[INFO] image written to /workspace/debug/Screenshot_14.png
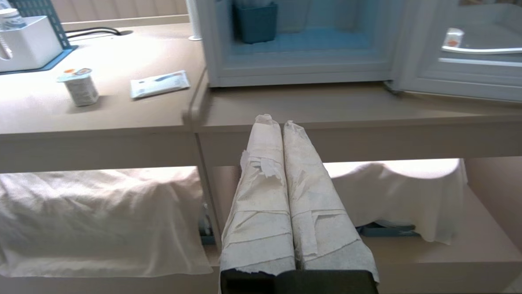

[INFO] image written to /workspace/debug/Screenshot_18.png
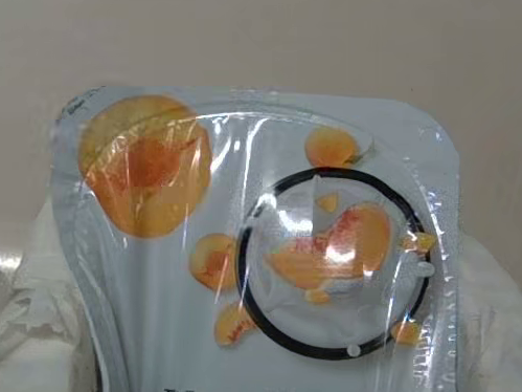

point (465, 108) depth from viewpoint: 6.9 in
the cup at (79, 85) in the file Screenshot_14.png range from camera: 22.0 in
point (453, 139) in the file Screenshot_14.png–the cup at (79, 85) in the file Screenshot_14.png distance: 28.3 in
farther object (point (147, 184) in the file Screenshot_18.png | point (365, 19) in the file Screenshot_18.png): Point (365, 19) in the file Screenshot_18.png
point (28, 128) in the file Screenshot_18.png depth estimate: 7.1 in
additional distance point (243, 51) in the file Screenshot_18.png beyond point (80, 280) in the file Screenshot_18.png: 3.3 in
